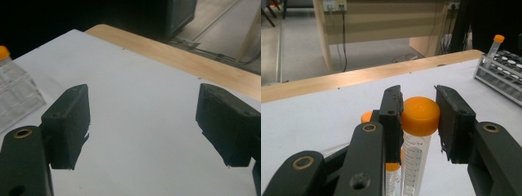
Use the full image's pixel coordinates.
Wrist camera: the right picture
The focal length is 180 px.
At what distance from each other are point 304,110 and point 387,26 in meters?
1.408

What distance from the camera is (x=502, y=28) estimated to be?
1.202m

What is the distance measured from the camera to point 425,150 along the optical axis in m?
0.105

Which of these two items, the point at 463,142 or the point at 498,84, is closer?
the point at 463,142

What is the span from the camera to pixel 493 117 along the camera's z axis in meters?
0.369

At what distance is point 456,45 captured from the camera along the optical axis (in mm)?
1552

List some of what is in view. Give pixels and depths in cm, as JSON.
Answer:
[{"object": "orange-capped tube", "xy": [419, 122], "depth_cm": 8.8}]

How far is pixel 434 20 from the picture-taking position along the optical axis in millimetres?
1727

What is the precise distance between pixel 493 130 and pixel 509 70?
0.418m

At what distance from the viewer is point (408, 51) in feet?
7.780

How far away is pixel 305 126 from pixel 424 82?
29.4cm

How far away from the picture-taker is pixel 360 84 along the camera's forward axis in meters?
0.443

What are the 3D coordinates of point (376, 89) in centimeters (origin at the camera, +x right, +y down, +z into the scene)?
(-3.6, -2.1, 42.9)

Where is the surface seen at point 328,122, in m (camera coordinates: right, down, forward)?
(-0.118, 0.045, 0.337)

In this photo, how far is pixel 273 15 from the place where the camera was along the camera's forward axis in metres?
3.231

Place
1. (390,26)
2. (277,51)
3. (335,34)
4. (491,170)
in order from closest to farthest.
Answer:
1. (491,170)
2. (335,34)
3. (390,26)
4. (277,51)

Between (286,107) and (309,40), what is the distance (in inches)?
95.73

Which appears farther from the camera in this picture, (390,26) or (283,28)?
(283,28)
